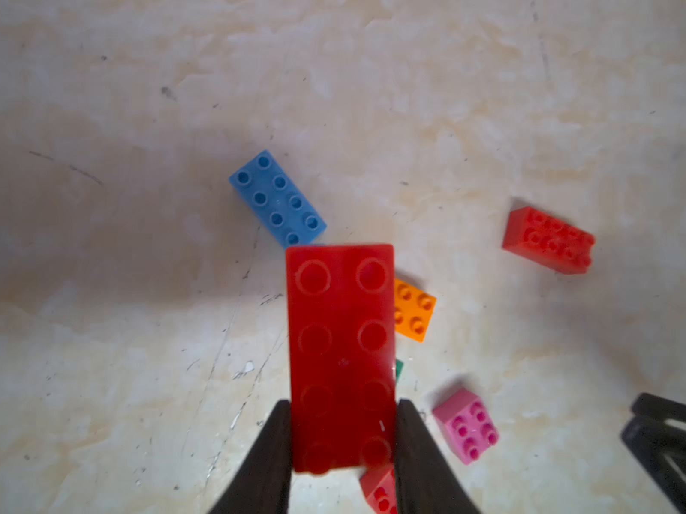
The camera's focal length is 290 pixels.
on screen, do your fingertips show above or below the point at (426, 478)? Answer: above
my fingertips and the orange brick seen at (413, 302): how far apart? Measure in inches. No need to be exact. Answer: 5 in
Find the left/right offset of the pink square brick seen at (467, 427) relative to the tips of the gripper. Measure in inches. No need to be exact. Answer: 3 in to the right
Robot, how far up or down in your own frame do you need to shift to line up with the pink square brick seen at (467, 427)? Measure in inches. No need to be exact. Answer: 4 in down
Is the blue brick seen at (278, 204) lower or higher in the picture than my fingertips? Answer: higher
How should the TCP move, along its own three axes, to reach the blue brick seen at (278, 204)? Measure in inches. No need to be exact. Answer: 2 in to the left, then 1 in up, then 5 in forward
